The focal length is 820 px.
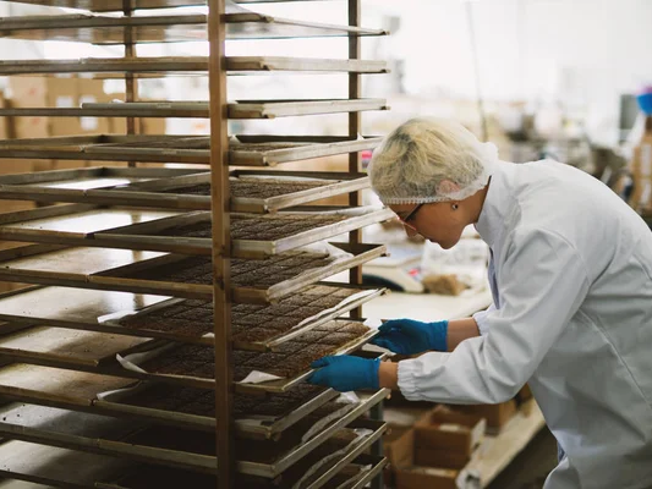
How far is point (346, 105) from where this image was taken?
2006 millimetres

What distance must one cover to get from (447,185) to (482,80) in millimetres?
10750

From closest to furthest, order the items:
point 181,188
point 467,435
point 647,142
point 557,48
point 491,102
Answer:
point 181,188
point 467,435
point 647,142
point 491,102
point 557,48

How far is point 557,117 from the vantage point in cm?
958

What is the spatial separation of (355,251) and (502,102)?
8049 millimetres

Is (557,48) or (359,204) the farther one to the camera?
(557,48)

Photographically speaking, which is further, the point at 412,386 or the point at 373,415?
the point at 373,415

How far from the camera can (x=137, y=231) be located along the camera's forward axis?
1870 mm

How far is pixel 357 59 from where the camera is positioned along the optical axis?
86.7 inches

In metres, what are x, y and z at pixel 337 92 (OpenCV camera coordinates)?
(0.11, -1.56, 8.40)

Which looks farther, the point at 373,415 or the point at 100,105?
the point at 373,415

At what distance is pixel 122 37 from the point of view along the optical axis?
243 cm

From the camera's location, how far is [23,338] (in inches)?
89.0

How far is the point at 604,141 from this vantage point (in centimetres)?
1162

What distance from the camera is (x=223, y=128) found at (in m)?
1.63

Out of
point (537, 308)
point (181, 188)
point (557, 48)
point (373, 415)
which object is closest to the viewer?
point (537, 308)

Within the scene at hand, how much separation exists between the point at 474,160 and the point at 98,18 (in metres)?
0.91

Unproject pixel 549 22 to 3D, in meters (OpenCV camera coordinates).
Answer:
(3.40, -3.37, 12.49)

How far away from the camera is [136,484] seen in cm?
201

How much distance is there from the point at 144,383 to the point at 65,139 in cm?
79

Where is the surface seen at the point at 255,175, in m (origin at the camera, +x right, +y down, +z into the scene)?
(-0.21, -0.21, 2.45)

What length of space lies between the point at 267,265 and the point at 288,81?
649 centimetres

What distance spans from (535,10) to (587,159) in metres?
4.32
